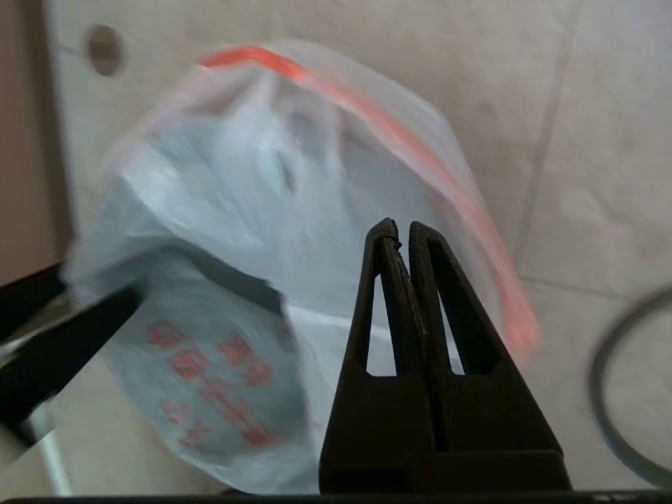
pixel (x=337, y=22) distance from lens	469 millimeters
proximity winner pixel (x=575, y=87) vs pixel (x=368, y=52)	pixel (x=575, y=87)
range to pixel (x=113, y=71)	591 millimeters
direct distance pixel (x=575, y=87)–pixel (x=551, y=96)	22 millimeters
